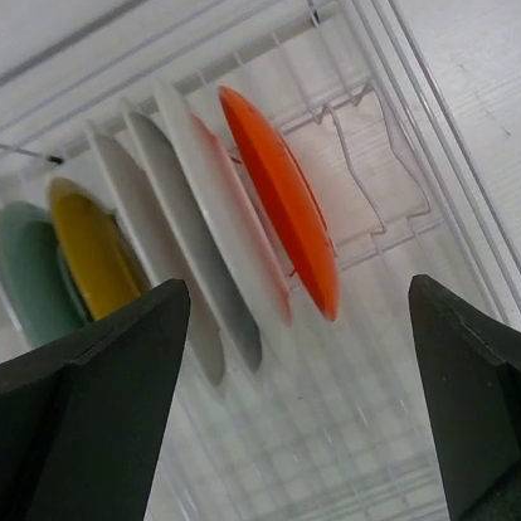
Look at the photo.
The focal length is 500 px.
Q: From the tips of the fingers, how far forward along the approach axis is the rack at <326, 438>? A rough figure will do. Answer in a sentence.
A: Looking down the gripper's axis, the fingertips are behind the rack at <326, 438> by 0.04 m.
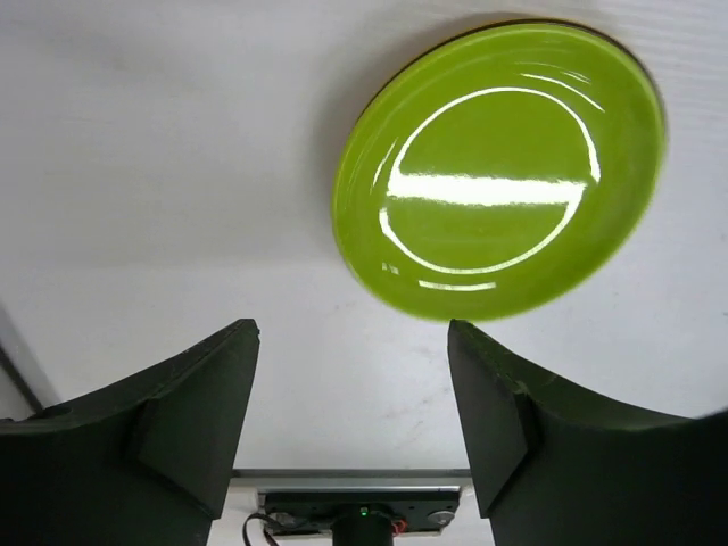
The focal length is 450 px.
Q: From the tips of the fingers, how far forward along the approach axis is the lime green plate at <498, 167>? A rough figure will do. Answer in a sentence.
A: Looking down the gripper's axis, the fingertips are behind the lime green plate at <498, 167> by 0.09 m.
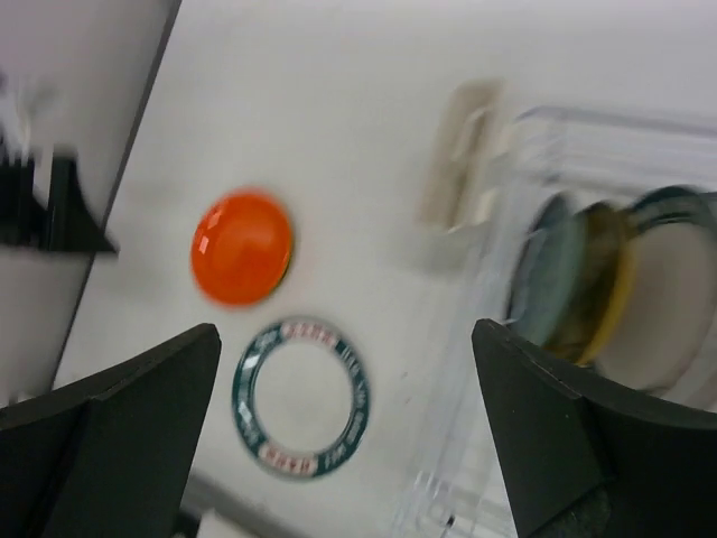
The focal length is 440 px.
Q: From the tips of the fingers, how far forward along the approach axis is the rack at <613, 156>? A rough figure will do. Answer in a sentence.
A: Looking down the gripper's axis, the fingertips are behind the rack at <613, 156> by 0.28 m.
